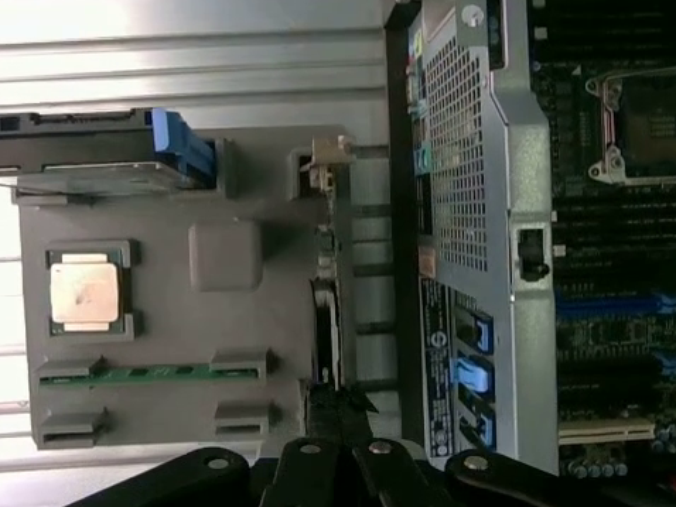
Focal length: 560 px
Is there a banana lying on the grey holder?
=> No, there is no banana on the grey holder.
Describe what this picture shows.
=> A gripper hovers beside a grey holder carrying computer parts, including a processor and a green memory stick, with an open metal computer chassis and its circuit board to the right.
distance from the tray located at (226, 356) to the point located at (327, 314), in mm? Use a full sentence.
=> The straight-line distance between the tray located at (226, 356) and the point located at (327, 314) is 95 mm.
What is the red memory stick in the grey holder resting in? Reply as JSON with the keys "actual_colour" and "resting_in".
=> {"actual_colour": "green", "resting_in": "slots in the grey holder"}
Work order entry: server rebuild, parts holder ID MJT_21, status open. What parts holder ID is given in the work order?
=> MJT_21
